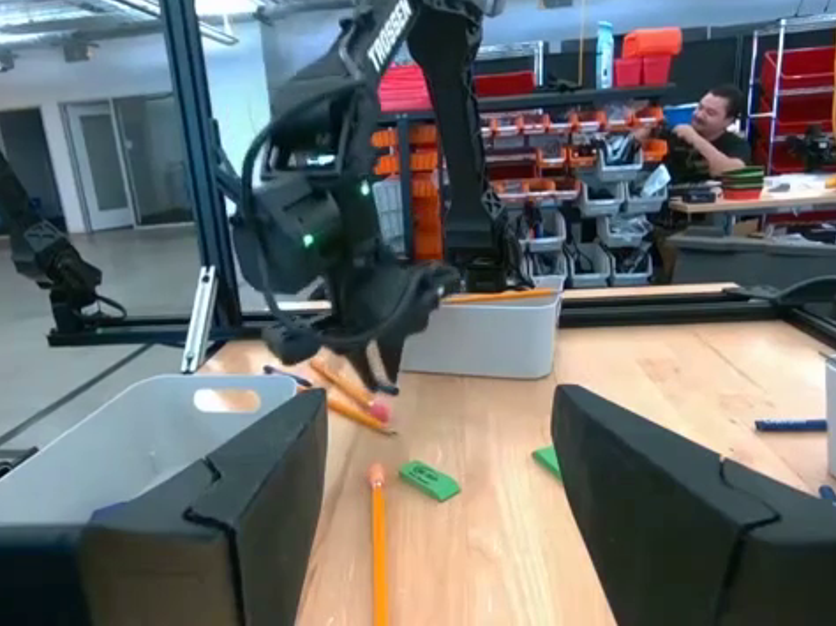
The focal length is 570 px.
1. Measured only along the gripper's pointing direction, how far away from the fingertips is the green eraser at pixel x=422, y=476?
262 millimeters.
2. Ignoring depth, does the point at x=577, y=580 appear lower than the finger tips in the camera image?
Yes.
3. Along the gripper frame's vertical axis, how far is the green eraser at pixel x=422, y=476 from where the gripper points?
Down: 213 millimeters.
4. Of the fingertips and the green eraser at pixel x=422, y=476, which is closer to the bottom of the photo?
The green eraser at pixel x=422, y=476.
